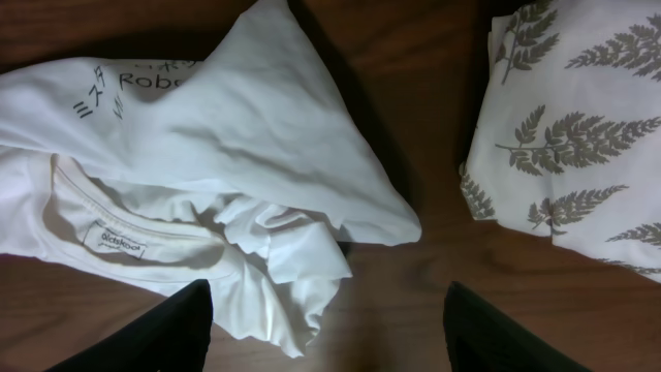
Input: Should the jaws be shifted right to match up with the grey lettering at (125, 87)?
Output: No
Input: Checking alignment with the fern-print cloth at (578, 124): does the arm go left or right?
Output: right
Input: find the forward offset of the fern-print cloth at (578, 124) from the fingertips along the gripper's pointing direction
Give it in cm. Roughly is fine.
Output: 16
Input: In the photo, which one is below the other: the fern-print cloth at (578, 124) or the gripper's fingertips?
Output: The gripper's fingertips
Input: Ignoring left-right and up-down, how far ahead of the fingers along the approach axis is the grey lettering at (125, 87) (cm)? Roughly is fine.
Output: 17
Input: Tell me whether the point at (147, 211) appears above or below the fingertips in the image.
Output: Above
